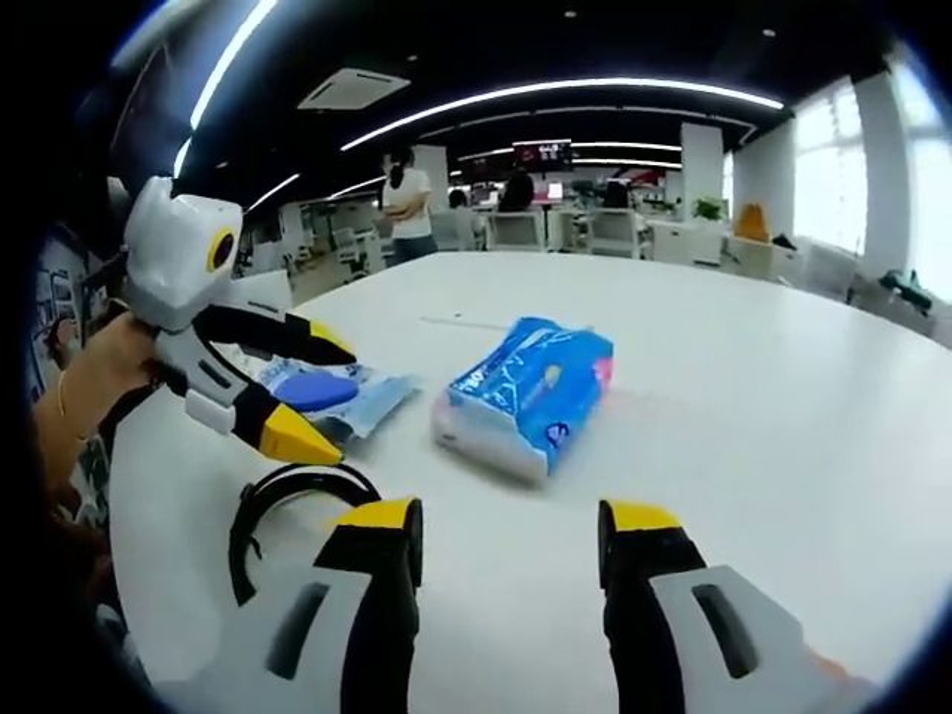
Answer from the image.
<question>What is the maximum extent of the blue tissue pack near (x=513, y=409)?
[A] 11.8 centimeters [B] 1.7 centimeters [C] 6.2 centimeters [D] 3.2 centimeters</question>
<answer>A</answer>
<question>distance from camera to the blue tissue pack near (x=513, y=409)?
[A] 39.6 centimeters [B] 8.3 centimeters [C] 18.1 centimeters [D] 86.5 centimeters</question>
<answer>C</answer>
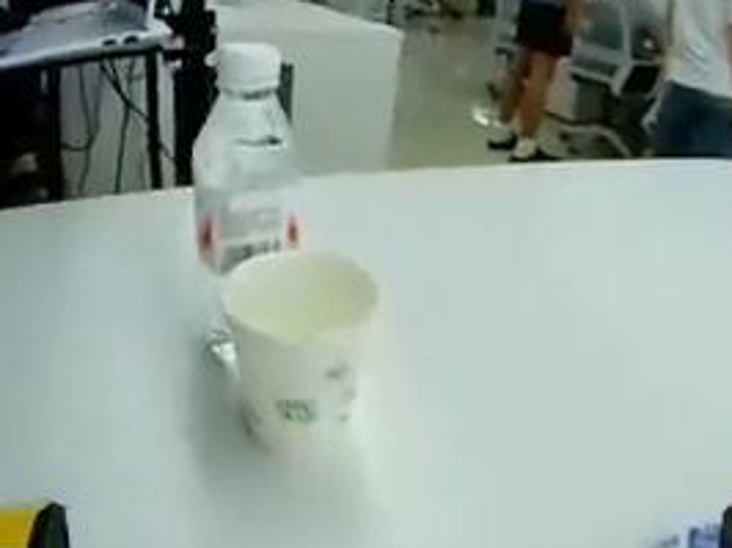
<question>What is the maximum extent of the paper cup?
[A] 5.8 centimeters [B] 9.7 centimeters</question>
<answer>B</answer>
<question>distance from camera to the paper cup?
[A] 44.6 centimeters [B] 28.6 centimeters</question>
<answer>B</answer>
